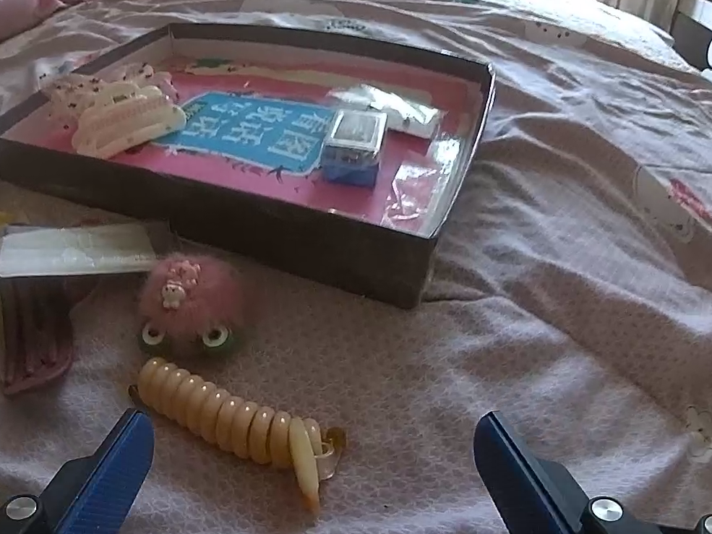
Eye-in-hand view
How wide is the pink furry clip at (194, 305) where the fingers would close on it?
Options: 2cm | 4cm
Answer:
4cm
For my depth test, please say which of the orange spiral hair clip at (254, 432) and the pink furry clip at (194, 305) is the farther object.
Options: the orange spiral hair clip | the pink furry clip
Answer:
the pink furry clip
